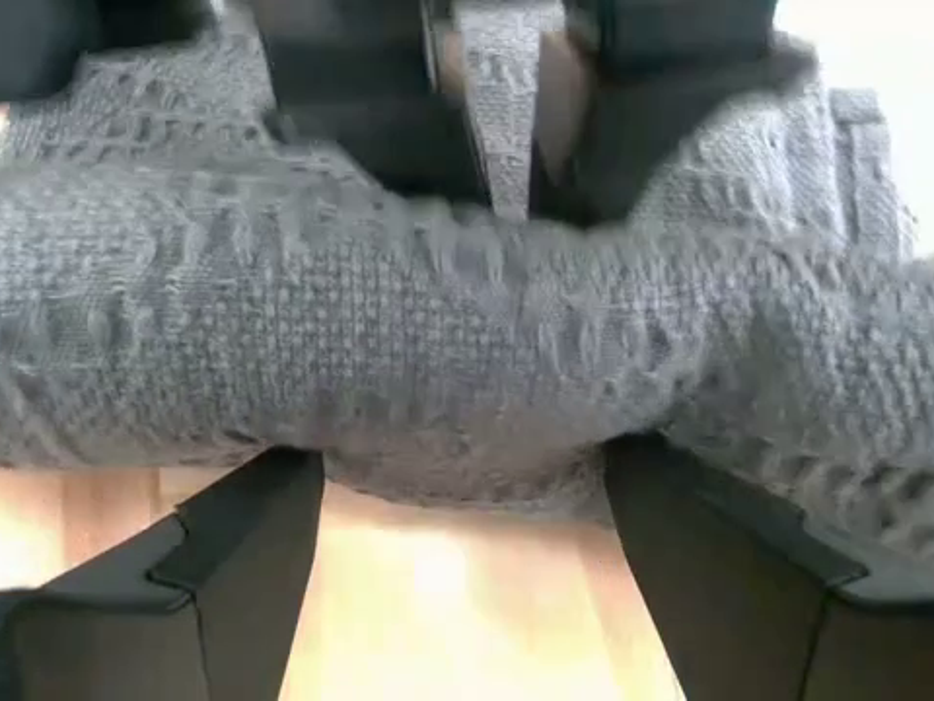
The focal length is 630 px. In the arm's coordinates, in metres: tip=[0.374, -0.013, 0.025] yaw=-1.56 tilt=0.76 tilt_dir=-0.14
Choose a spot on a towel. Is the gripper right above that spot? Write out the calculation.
Towel: at (378, 332)
Spot straight below the gripper: (478, 460)
Offset right in the picture ≈ -0.020 m
Offset up in the picture ≈ 0.009 m
Picture right, in the arm's axes = (cos(yaw), sin(yaw)) = (cos(-1.56), sin(-1.56)) = (0.011, -1.000)
Picture up, in the arm's axes = (-sin(yaw), cos(yaw)) = (1.000, 0.011)
Move = offset right * picture right + offset up * picture up = -0.020 * (0.011, -1.000) + 0.009 * (1.000, 0.011) = (0.009, 0.020) m
New position = tip + move = (0.374, -0.013) + (0.009, 0.020) = (0.383, 0.007) m
Length of the move = sqrt(0.009^2 + 0.020^2) = 0.022 m
Lined up (within 0.02 m)? 0.022 >= 0.02, so no
